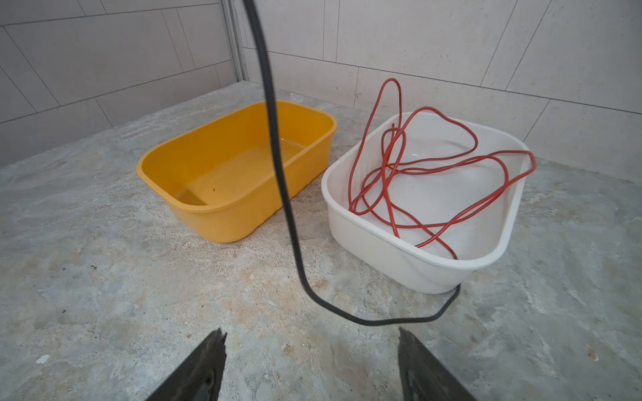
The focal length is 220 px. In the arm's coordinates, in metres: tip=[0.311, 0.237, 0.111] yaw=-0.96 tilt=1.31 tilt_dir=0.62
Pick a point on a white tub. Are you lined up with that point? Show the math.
White tub: at (381, 249)
Going straight down, the gripper lands: below the image
Offset right in the image ≈ 0.064 m
Offset up in the image ≈ 0.090 m
Image right, in the arm's axes = (cos(yaw), sin(yaw)) = (cos(-0.96), sin(-0.96)) = (0.574, -0.819)
Image up, in the arm's axes = (-sin(yaw), cos(yaw)) = (0.819, 0.574)
Move = offset right · image right + offset up · image up = 0.064 · (0.574, -0.819) + 0.090 · (0.819, 0.574) = (0.110, -0.001) m
Goal = tip + move = (0.311, 0.237) + (0.110, -0.001) = (0.421, 0.236) m
Length of the move = √(0.110² + (-0.001)²) = 0.110 m
Lined up (within 0.02 m)? 0.110 ≥ 0.02, so no
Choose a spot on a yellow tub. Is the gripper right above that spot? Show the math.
Yellow tub: at (225, 222)
Going straight down, the gripper lands: below the image
Offset right in the image ≈ -0.082 m
Offset up in the image ≈ 0.127 m
Image right, in the arm's axes = (cos(yaw), sin(yaw)) = (cos(-0.96), sin(-0.96)) = (0.574, -0.819)
Image up, in the arm's axes = (-sin(yaw), cos(yaw)) = (0.819, 0.574)
Move = offset right · image right + offset up · image up = -0.082 · (0.574, -0.819) + 0.127 · (0.819, 0.574) = (0.057, 0.140) m
Goal = tip + move = (0.311, 0.237) + (0.057, 0.140) = (0.368, 0.377) m
Length of the move = √(0.057² + 0.140²) = 0.151 m
Lined up (within 0.02 m)? 0.151 ≥ 0.02, so no
